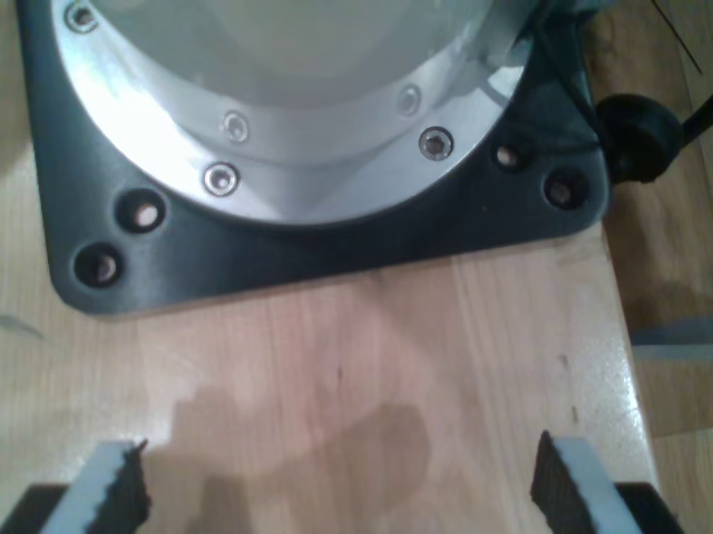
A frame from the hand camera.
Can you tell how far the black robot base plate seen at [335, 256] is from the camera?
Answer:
Approx. 167 mm
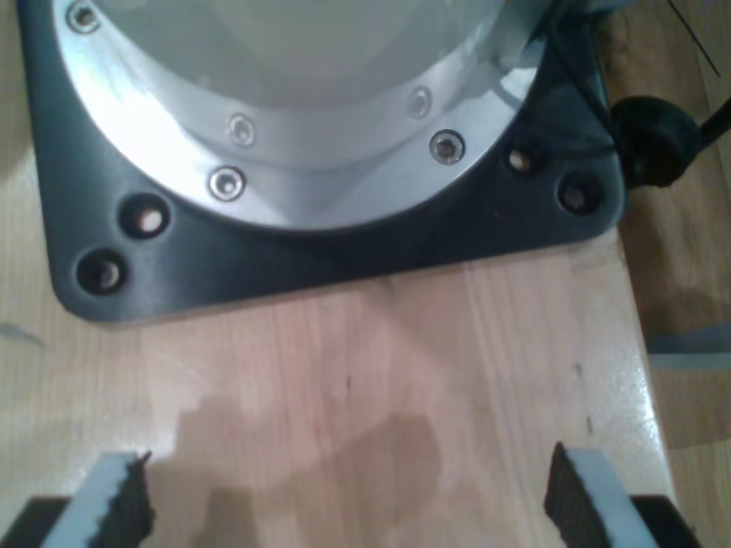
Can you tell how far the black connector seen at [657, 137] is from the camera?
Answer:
Approx. 185 mm
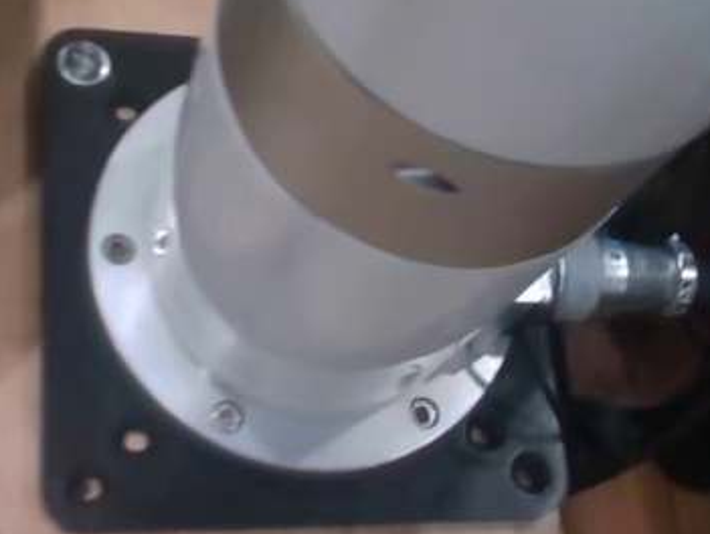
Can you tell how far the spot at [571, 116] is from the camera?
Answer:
Approx. 165 mm
